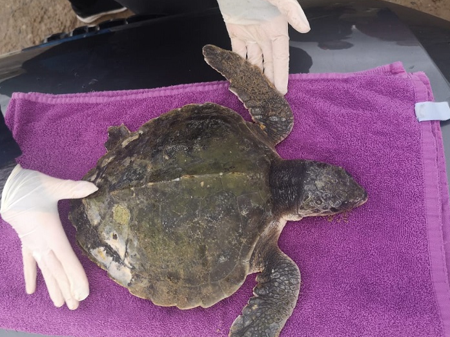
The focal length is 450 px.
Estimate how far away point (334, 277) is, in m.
0.56
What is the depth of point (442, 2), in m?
0.89
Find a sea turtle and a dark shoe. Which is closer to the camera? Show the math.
Sea turtle: pixel (209, 210), depth ≈ 52.1 cm
Dark shoe: pixel (99, 7), depth ≈ 96.8 cm
Depths: 52.1 < 96.8
Answer: sea turtle
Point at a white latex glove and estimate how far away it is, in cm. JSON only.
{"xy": [45, 232], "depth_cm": 54.5}
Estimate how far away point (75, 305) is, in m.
0.56
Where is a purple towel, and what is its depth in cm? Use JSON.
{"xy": [334, 256], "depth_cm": 56.4}
